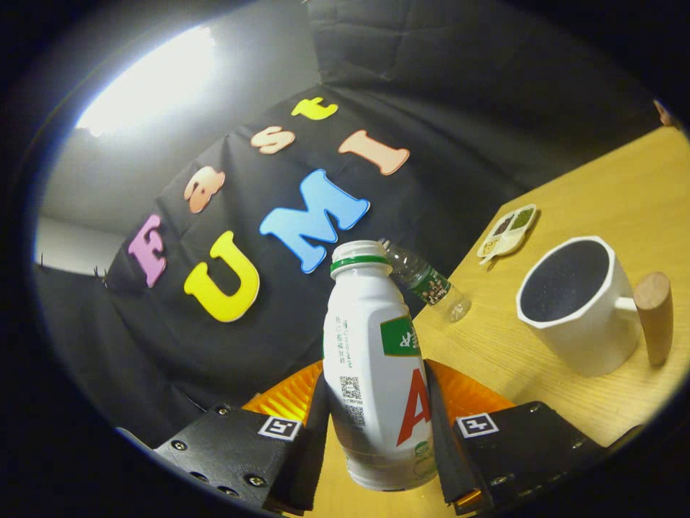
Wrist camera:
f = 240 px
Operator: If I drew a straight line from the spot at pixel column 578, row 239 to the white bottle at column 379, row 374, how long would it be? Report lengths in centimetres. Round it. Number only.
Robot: 15
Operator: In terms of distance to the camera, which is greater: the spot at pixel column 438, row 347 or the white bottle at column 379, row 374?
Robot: spot at pixel column 438, row 347
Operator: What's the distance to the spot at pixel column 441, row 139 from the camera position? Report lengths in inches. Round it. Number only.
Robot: 29
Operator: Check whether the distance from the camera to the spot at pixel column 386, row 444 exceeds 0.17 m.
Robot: no
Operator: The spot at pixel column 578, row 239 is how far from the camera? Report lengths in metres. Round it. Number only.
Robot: 0.09
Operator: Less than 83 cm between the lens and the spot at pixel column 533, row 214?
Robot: yes
